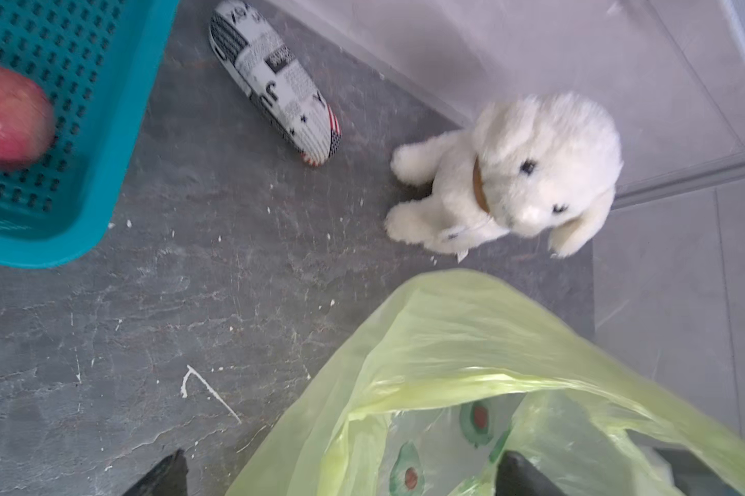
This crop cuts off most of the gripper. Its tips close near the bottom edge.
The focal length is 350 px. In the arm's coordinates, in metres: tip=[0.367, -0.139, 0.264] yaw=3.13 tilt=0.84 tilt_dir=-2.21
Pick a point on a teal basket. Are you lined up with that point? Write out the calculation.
Teal basket: at (83, 39)
Going straight down, the gripper lands at: (187, 391)
Offset right in the picture ≈ -0.099 m
Offset up in the picture ≈ 0.263 m
Picture right, in the arm's axes = (cos(yaw), sin(yaw)) = (cos(3.13), sin(3.13)) = (-1.000, 0.012)
Picture up, in the arm's axes = (-sin(yaw), cos(yaw)) = (-0.012, -1.000)
Move = offset right · picture right + offset up · picture up = -0.099 · (-1.000, 0.012) + 0.263 · (-0.012, -1.000) = (0.096, -0.264) m
Goal = tip + move = (0.367, -0.139) + (0.096, -0.264) = (0.463, -0.403) m
Length of the move = √(0.096² + (-0.264)²) = 0.281 m
Lined up (within 0.02 m)? 0.281 ≥ 0.02, so no
